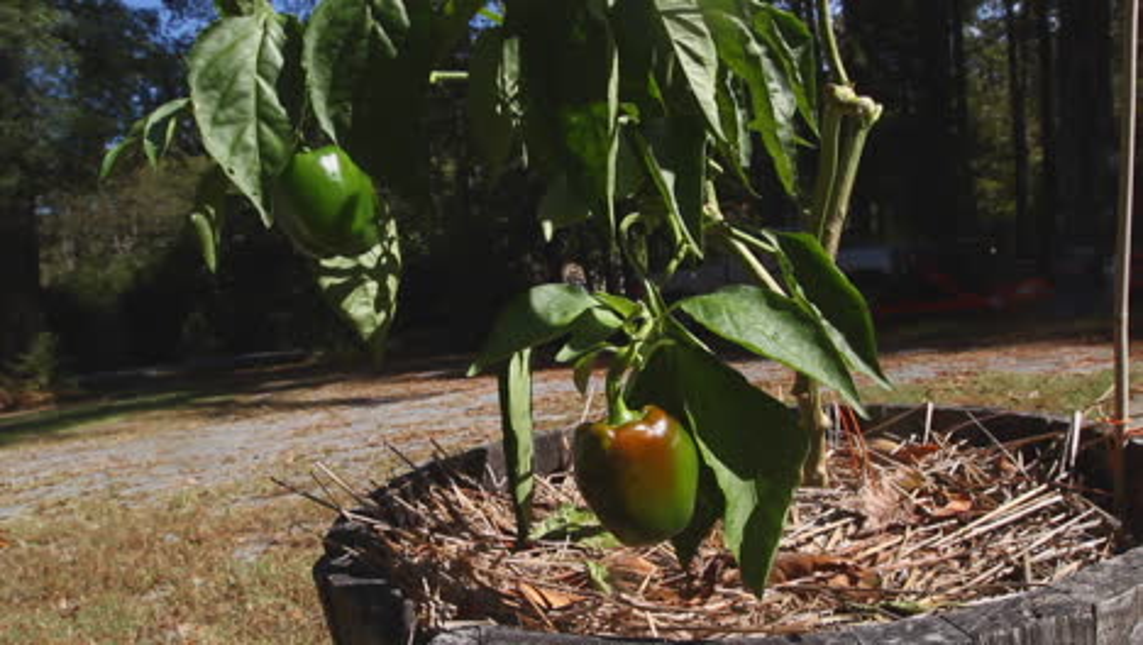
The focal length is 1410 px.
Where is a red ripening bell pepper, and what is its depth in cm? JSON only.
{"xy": [638, 475], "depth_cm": 80.3}
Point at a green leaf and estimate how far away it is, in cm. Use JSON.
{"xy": [733, 445], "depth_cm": 83.4}
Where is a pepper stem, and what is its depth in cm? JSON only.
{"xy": [616, 392], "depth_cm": 82.4}
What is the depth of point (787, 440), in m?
0.820
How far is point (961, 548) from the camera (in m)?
1.096
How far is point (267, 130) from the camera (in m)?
0.784
